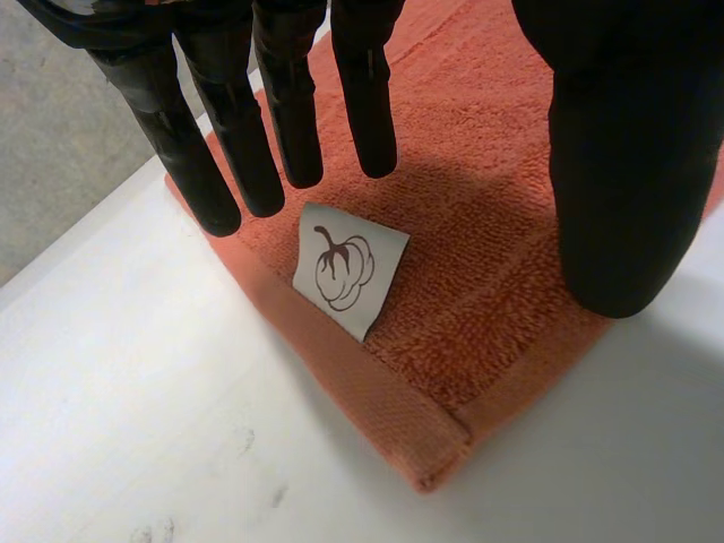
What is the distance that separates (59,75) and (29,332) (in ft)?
1.153

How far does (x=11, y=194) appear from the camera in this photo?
547 mm

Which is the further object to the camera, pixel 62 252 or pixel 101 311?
pixel 62 252

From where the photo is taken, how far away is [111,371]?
21.8 centimetres

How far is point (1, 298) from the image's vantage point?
1.690 feet

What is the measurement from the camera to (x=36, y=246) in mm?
578

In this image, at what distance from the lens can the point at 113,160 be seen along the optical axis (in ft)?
1.917

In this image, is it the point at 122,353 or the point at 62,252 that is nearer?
the point at 122,353

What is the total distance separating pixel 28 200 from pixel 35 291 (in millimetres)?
206

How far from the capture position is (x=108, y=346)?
23.8 centimetres

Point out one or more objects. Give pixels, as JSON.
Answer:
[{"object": "towel", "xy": [487, 250]}, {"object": "white label", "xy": [348, 270]}]

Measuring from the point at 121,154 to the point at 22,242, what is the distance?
17.0 cm

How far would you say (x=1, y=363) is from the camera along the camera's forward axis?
335 mm

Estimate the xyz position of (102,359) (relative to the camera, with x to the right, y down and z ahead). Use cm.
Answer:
(-13.8, 4.4, 23.3)

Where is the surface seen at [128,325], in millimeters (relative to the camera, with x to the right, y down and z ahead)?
(-128, 27, 240)

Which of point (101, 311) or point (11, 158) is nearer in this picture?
point (101, 311)

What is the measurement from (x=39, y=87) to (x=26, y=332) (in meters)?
0.337

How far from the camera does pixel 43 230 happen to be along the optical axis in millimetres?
576
